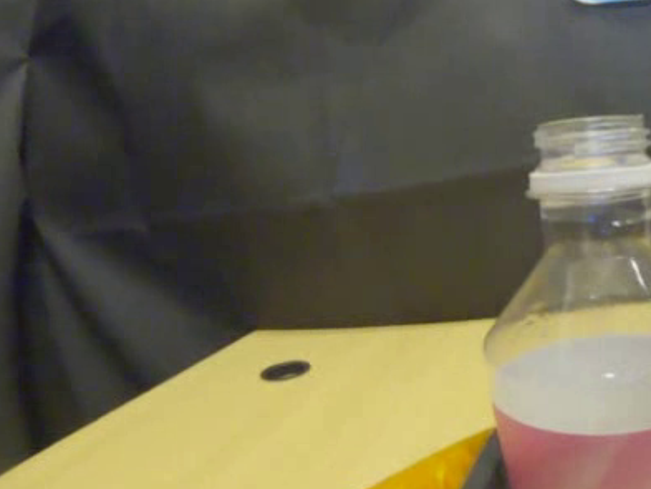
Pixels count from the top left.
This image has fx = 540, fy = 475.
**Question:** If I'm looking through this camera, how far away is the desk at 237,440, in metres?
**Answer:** 0.457m

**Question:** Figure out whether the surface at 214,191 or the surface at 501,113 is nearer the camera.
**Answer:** the surface at 501,113

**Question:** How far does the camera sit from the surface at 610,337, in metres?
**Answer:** 0.098m

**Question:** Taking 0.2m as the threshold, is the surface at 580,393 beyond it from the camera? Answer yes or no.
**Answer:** no

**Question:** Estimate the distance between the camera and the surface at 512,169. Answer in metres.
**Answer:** 0.570m

